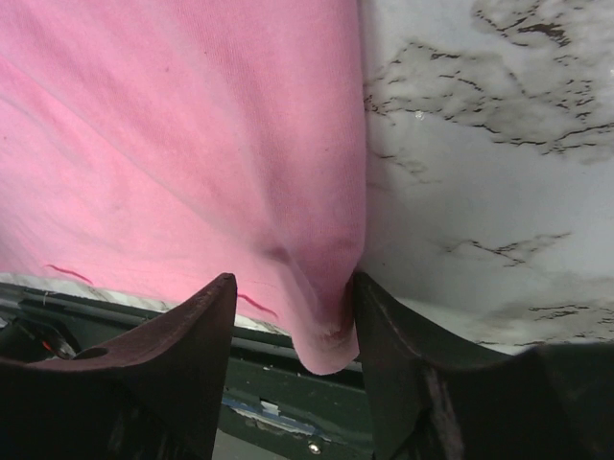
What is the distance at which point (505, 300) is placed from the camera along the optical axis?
12.5cm

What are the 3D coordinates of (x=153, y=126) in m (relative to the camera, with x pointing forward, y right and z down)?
(0.151, -0.063, -0.043)

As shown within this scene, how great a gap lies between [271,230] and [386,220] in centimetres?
4.5

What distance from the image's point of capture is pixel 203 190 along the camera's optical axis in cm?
15.8

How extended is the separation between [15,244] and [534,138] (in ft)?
1.28

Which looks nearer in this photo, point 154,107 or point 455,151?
point 455,151

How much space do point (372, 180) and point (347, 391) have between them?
5.41 inches

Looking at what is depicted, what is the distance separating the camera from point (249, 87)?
11.5 cm

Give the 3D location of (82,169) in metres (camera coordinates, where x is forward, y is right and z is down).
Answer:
(0.197, -0.119, -0.033)

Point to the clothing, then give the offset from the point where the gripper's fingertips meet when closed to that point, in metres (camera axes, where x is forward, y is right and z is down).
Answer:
[173, 125], offset (-0.004, -0.047, -0.061)

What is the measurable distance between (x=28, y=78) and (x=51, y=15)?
4.5 cm

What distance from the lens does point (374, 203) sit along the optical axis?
0.416 ft

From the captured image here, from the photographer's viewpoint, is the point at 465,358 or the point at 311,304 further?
the point at 311,304

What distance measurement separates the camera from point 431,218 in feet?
0.39

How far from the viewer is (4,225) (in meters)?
0.31

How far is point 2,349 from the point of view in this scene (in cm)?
44.8

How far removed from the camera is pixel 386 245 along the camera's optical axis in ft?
0.44
